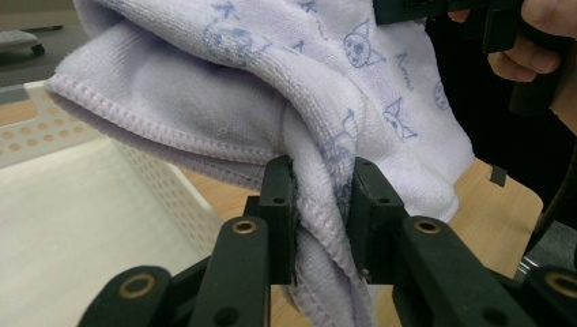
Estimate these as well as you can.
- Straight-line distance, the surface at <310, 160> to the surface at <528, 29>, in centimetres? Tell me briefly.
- Around 18.9 cm.
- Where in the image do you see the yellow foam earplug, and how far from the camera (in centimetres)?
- I don't see any yellow foam earplug in this image.
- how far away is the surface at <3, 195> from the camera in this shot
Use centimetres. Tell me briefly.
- It's about 29.4 cm away.
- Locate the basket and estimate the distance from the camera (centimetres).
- <82, 225>, 28.5 cm
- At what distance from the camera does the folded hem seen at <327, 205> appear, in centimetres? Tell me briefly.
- 8.9 cm from the camera.
